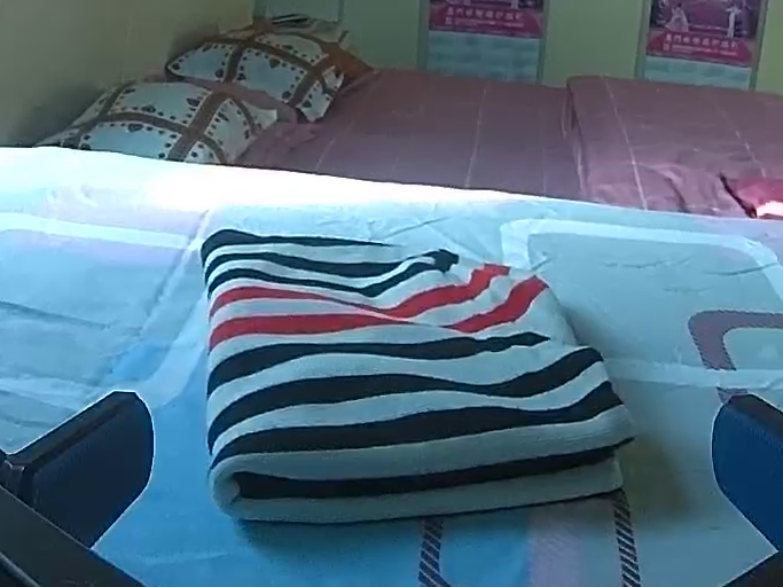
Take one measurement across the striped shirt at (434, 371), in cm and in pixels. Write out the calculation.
Physical span ~ 22.2 cm
Endpoints: (207, 378), (604, 366)
Span in pixels = sqrt((604 - 207)**2 + (378 - 366)**2) = 397 px
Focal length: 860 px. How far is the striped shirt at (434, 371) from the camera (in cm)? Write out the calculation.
Depth = focal length * physical span / span in pixels = 860 * 22.2 / 397 = 48.1 cm
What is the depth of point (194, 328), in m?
0.57
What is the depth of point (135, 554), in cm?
37.3
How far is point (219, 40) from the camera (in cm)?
209.6
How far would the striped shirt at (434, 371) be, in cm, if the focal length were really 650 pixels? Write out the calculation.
Depth = focal length * physical span / span in pixels = 650 * 22.2 / 397 = 36.3 cm
